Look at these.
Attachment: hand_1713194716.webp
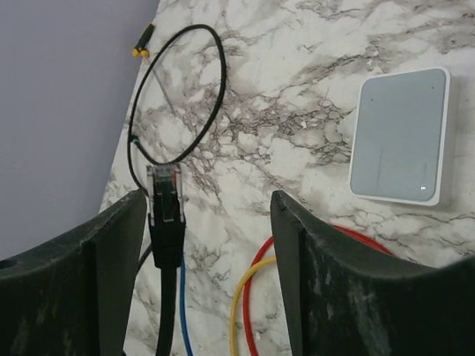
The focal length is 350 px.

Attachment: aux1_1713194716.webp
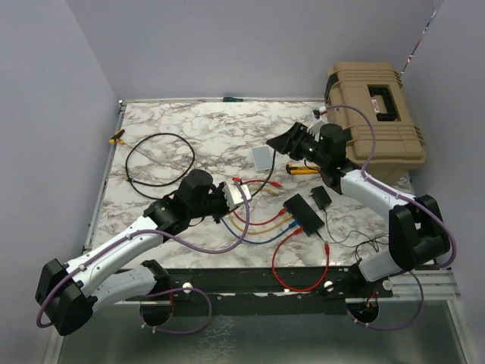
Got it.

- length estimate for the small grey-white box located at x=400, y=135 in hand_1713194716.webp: 102mm.
